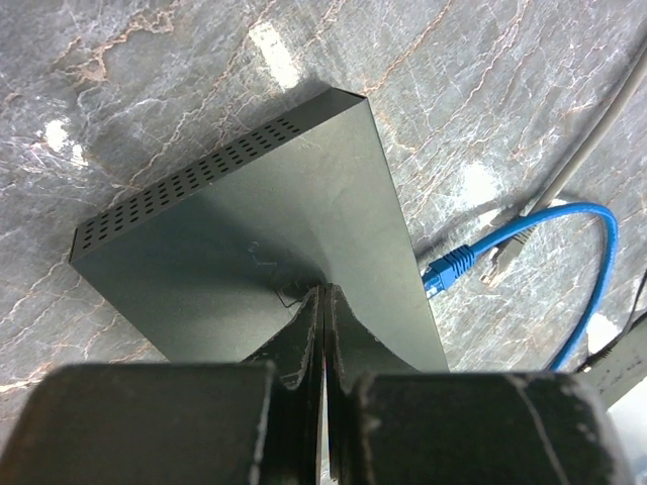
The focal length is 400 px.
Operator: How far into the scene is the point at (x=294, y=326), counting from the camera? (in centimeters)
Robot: Estimated at 10.3 centimeters.
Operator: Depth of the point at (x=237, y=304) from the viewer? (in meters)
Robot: It's 0.134 meters away.
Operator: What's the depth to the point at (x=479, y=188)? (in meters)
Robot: The depth is 0.196 meters.
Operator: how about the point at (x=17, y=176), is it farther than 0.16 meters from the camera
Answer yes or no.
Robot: no
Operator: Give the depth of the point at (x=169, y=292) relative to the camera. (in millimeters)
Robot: Somewhere near 119 millimeters.
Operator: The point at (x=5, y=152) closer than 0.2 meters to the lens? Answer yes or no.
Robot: yes
